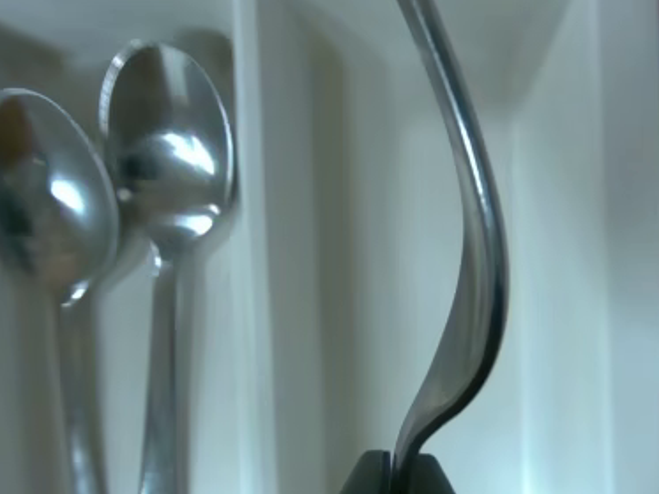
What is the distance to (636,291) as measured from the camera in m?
0.165

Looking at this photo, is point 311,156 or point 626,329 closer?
point 626,329

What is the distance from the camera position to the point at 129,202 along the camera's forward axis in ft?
0.650

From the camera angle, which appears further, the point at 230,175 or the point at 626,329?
the point at 230,175

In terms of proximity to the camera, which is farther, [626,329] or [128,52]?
[128,52]

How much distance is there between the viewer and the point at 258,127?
17.5 cm

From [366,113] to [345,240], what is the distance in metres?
0.045

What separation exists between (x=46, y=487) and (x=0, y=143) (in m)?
0.113

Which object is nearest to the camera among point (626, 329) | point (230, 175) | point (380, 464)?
point (380, 464)

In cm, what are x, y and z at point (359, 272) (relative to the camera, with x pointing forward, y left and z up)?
(20.5, -1.1, -0.9)

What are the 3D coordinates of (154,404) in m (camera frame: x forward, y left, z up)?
(0.202, 0.059, -0.054)

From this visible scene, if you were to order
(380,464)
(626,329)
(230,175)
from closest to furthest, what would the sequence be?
(380,464) < (626,329) < (230,175)

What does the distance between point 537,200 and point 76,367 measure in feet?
0.541

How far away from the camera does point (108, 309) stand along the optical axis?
0.204 m

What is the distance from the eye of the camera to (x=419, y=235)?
20.5cm

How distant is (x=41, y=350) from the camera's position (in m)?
0.200

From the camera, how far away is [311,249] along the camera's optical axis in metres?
0.195

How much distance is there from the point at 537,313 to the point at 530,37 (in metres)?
0.093

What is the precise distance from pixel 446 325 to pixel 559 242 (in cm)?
4.9

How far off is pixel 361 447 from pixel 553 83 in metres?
0.140

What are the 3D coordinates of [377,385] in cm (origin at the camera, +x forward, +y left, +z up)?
(20.4, -1.8, -5.0)

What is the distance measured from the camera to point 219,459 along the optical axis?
0.667 ft

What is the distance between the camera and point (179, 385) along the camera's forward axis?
0.672 feet
